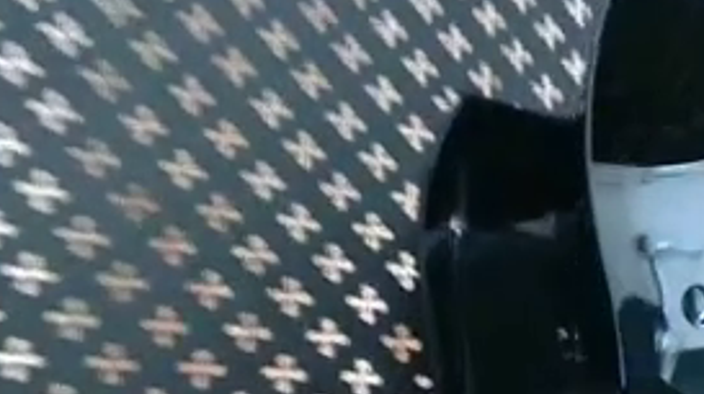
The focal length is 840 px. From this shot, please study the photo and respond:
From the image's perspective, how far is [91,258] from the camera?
0.174m

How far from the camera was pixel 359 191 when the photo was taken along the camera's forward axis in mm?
188

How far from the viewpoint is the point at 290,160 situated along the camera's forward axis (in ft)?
0.611

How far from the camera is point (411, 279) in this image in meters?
0.185

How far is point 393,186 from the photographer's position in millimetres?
189

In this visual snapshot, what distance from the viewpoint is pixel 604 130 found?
0.149 metres

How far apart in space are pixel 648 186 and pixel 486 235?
3.4 cm

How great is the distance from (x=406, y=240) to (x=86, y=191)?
0.208 feet

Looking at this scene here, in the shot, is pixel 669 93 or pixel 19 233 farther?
pixel 19 233

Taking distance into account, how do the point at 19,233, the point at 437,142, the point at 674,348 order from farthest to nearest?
the point at 437,142 → the point at 19,233 → the point at 674,348

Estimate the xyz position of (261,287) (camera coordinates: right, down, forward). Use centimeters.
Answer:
(-1.8, 1.9, 17.9)

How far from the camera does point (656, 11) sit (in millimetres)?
140

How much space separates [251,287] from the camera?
17.9 cm

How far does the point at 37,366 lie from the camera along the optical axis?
168 millimetres

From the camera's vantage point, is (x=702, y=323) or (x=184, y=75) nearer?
(x=702, y=323)

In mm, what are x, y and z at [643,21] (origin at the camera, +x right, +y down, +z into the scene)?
(50, -31, 141)

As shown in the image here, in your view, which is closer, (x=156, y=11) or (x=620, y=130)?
(x=620, y=130)

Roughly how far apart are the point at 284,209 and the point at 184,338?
0.033 meters

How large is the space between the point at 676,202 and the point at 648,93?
0.021 m

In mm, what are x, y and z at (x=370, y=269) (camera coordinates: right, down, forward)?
(4, 16, 184)

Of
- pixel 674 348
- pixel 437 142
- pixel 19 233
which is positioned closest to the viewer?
pixel 674 348

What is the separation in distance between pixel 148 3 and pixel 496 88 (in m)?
0.077

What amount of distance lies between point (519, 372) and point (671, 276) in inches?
1.37
